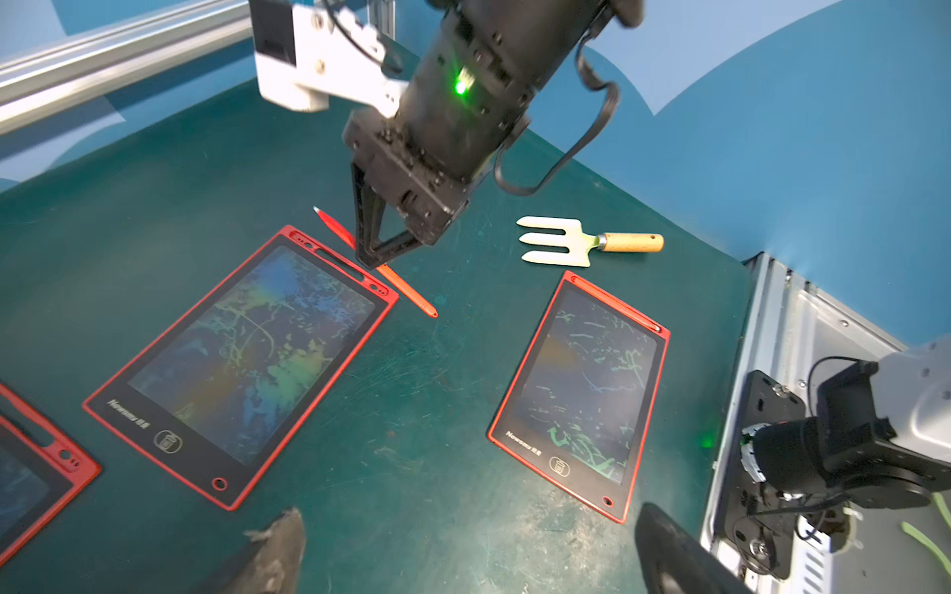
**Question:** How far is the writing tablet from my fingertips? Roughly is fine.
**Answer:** Around 278 mm.

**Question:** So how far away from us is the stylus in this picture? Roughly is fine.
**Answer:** Around 351 mm.

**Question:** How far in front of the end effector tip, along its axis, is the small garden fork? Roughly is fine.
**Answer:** Around 358 mm.

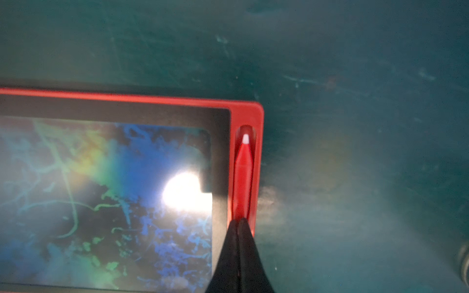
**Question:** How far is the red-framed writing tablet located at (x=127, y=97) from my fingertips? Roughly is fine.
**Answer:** Around 86 mm.

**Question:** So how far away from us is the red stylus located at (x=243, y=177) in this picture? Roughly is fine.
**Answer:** Around 80 mm.

